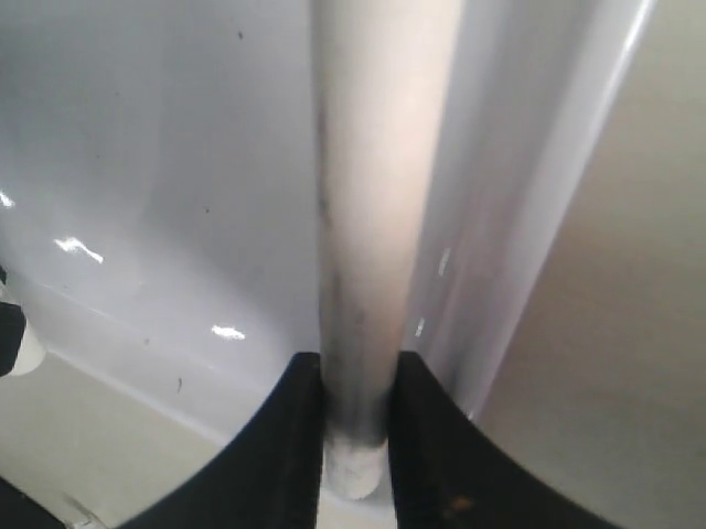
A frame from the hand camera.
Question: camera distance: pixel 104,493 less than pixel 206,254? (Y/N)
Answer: N

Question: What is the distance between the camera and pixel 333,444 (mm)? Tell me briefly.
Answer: Pixel 333,444 sits about 118 millimeters away.

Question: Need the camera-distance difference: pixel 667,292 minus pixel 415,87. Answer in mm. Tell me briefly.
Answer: About 34 millimeters.

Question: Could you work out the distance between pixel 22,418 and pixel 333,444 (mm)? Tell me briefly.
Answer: I'd say 220 millimeters.

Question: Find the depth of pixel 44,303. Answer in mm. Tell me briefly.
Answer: Looks like 202 millimeters.

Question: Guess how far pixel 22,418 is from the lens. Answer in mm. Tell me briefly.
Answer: I'd say 267 millimeters.

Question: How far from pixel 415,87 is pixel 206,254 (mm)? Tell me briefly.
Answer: Roughly 99 millimeters in a straight line.

